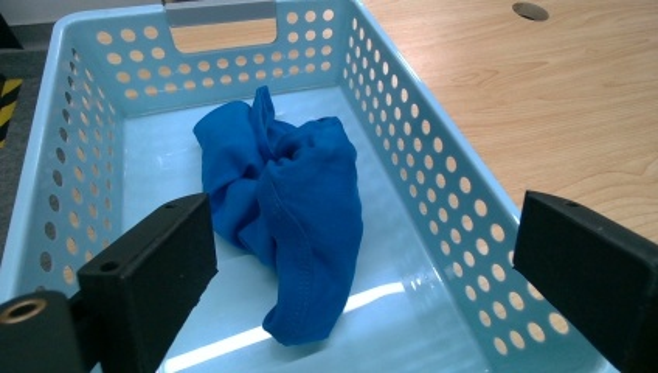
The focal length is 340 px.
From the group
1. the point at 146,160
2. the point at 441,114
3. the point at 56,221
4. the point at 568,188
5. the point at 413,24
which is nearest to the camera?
the point at 56,221

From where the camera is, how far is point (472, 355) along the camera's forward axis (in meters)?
0.195

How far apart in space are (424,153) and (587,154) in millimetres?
197

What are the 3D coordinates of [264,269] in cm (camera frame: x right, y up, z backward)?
(-4.1, -5.3, -21.5)

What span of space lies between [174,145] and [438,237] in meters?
0.210

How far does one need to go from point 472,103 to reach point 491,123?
1.15 inches

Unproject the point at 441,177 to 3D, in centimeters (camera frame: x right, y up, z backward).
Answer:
(6.7, 0.5, -20.2)

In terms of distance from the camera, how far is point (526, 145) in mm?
304

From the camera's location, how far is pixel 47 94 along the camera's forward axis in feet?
0.580

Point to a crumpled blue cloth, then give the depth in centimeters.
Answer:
[290,210], 16.4 centimeters

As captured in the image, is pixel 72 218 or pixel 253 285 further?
pixel 253 285

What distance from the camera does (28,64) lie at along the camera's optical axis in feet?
3.890

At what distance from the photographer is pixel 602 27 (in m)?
0.446

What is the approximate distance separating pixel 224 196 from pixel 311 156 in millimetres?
74

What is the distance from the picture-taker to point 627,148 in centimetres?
31.2

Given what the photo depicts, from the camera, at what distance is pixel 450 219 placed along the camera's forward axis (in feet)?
0.657

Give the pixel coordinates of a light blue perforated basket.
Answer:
[422,156]

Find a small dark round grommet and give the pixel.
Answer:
(531, 10)

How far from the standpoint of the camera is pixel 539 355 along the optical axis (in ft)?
0.510

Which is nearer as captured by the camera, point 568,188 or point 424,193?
point 424,193
